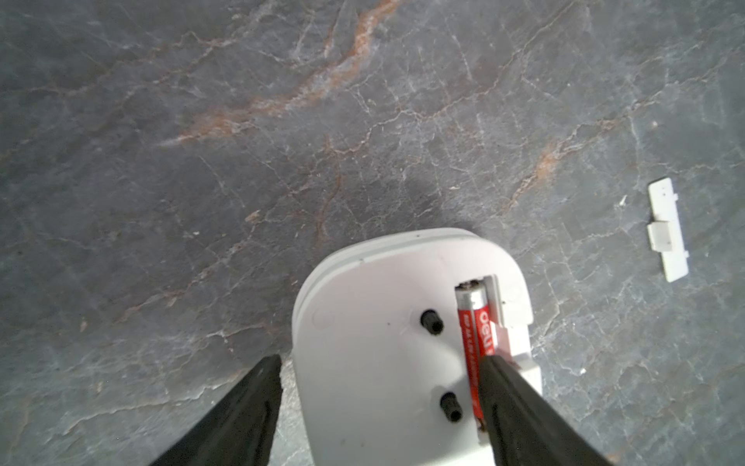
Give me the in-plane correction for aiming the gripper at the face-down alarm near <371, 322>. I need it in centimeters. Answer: Left by 0.2 cm, up by 2.1 cm
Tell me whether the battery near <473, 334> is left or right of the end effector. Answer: Right
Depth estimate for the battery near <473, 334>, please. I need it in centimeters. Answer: Approx. 9.3 cm
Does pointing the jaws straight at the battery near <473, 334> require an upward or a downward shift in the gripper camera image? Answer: Up
